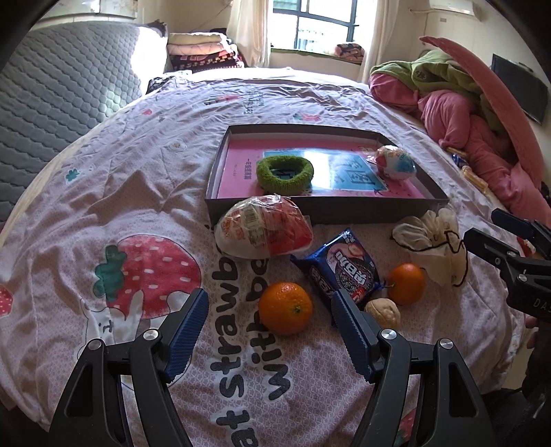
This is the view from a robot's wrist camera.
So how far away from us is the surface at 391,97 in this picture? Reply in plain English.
The estimated depth of the surface at 391,97 from the camera is 72.1 centimetres.

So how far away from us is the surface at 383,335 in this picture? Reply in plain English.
The estimated depth of the surface at 383,335 from the camera is 7.0 centimetres.

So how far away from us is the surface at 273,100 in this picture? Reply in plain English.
The estimated depth of the surface at 273,100 from the camera is 54.3 centimetres.

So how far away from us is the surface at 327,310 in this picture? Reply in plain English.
The estimated depth of the surface at 327,310 from the camera is 15.9 centimetres.

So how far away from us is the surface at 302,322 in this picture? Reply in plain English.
The estimated depth of the surface at 302,322 from the camera is 13.7 centimetres.

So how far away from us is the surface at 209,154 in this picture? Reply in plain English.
The estimated depth of the surface at 209,154 from the camera is 31.4 centimetres.

